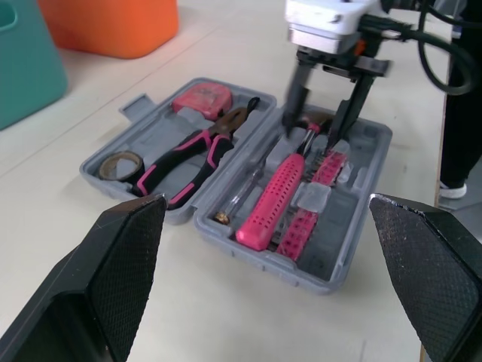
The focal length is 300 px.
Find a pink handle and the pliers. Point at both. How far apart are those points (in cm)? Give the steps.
Pink handle: pixel (254, 234), depth ≈ 22.1 cm
Pliers: pixel (215, 139), depth ≈ 29.7 cm
Difference in the image plane ≈ 8.8 cm
Depth difference = 29.7 − 22.1 = 7.6 cm
Distance = √(difference in the image plane² + depth difference²) = √(8.8² + 7.6²) = 11.6 cm
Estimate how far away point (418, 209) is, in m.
0.078
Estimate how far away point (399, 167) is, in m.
0.296
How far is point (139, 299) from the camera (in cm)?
7.7
